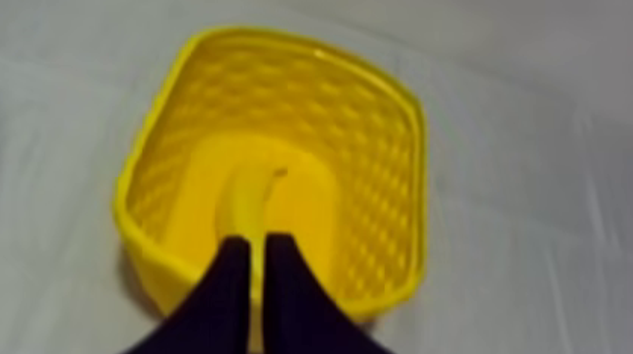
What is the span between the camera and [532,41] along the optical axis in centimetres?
60.8

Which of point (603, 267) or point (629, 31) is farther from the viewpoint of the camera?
point (629, 31)

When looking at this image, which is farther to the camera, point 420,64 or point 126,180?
point 420,64

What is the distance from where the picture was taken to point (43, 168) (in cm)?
41.0

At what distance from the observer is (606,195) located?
1.895ft

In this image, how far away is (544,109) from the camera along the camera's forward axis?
0.630 metres

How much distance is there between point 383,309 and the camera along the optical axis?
306 millimetres

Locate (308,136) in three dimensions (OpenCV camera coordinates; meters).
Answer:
(-0.007, -0.033, 0.481)

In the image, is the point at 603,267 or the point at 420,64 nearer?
the point at 603,267

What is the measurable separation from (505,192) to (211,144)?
0.899 ft

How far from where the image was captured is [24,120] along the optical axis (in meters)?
0.430

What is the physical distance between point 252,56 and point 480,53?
30.8 centimetres

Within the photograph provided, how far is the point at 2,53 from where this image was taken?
1.516 feet

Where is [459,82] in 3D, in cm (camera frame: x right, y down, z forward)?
(15.4, -10.0, 61.3)

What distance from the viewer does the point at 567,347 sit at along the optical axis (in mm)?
450

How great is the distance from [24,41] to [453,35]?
0.437 metres

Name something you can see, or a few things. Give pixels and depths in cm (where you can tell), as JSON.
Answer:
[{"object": "yellow basket", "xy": [368, 141], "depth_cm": 45.4}, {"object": "banana", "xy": [249, 200]}]

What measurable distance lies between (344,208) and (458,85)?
0.231m
